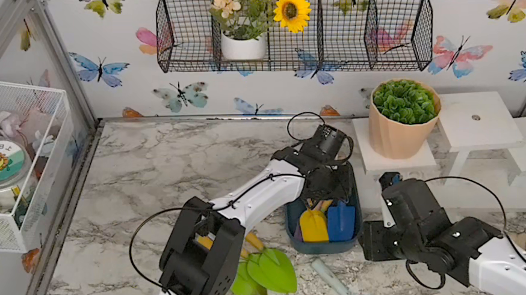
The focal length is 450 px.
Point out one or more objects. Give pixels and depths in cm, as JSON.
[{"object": "terracotta pot green plant", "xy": [404, 112], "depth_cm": 85.2}, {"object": "white pot with flowers", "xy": [251, 3], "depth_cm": 88.3}, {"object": "round tin green lid", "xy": [5, 166], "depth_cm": 66.5}]
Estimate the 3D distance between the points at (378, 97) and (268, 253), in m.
0.39
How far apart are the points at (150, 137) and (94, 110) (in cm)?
18.1
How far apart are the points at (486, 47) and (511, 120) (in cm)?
26.8
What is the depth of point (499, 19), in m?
1.04
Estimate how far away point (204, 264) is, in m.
0.60
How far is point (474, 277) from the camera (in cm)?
57.0
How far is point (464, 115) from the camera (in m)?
0.92
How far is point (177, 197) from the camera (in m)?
1.08
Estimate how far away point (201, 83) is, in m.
1.19
